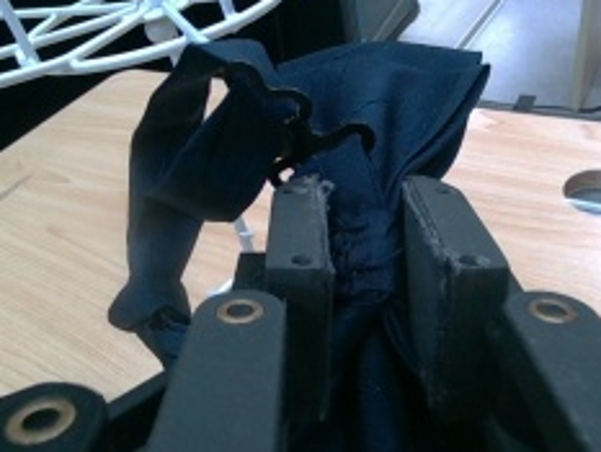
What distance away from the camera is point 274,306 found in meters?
0.073

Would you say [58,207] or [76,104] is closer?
[58,207]

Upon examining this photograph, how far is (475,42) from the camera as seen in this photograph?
1929mm

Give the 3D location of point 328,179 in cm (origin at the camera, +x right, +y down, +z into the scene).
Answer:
(0.6, -1.0, 12.2)

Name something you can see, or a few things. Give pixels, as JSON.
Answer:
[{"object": "bow tie", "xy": [341, 133]}]

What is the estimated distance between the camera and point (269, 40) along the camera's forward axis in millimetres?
1456

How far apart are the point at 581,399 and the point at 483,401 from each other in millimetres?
26

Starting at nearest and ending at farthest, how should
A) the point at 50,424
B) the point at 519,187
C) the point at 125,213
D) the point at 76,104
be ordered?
the point at 50,424
the point at 519,187
the point at 125,213
the point at 76,104

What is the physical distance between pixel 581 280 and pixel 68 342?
1.032ft

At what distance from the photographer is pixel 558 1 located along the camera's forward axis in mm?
2040

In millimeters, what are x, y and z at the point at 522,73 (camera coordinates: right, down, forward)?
(702, -481, 1722)

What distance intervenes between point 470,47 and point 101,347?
185.8 centimetres

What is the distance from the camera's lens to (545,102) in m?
1.580

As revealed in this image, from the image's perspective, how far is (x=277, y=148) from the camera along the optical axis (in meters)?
0.121

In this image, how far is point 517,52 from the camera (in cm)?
181.8

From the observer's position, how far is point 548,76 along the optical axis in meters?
1.675
